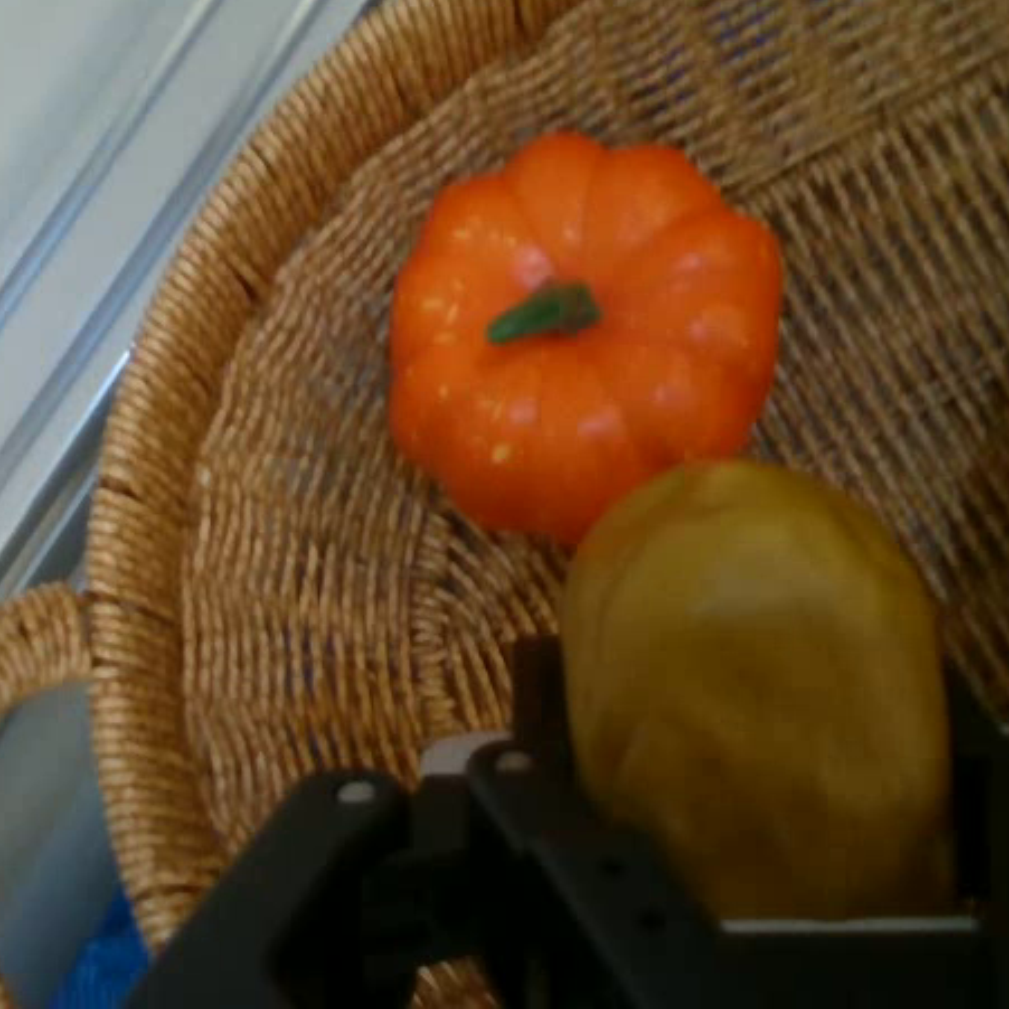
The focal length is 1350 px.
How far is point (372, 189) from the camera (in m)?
0.290
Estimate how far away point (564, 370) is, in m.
0.257
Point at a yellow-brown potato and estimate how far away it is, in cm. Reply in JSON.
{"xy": [748, 685], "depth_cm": 13.4}
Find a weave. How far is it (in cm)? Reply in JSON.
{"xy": [271, 585], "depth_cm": 28.6}
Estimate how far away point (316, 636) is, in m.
0.288
